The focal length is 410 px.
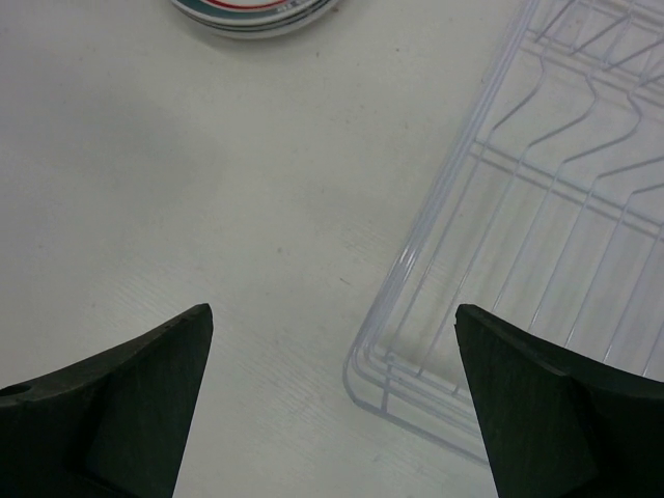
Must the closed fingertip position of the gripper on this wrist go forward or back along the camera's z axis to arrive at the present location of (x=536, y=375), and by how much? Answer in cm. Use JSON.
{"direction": "back", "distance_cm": 5.9}

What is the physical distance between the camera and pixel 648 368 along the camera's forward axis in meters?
0.320

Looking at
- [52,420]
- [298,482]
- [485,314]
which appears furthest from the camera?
[298,482]

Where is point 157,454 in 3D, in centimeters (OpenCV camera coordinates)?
(-4.6, 5.2, 10.3)

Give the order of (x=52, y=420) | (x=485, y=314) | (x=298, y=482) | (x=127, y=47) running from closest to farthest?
1. (x=52, y=420)
2. (x=485, y=314)
3. (x=298, y=482)
4. (x=127, y=47)

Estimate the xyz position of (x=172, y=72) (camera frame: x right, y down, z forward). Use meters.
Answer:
(-0.154, -0.168, 0.378)

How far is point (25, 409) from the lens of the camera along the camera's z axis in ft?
0.200

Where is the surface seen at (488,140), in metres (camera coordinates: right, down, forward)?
(0.130, -0.096, 0.351)

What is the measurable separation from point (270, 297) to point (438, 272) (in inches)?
5.62

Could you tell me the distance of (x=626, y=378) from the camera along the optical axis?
0.079 metres

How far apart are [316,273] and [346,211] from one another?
59 millimetres

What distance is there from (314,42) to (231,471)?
0.380 m

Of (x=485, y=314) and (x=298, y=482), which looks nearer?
(x=485, y=314)

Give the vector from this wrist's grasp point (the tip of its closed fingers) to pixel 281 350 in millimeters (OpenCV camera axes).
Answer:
(-44, 59, 192)

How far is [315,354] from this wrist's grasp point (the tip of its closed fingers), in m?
0.200

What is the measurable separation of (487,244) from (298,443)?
226mm

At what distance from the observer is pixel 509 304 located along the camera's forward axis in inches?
13.14

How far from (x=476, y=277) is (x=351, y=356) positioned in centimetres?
12.3

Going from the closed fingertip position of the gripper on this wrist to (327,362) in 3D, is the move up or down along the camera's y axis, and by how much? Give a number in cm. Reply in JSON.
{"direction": "down", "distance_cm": 6.8}

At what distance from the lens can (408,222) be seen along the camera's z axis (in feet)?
1.140

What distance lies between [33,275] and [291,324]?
0.237 metres

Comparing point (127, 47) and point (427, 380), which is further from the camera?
point (127, 47)

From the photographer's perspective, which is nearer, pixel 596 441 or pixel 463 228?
pixel 596 441

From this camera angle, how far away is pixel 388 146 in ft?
1.171

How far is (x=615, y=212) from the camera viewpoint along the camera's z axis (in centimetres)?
33.8

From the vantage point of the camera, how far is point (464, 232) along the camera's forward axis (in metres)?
0.344

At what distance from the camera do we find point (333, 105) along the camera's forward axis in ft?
1.196
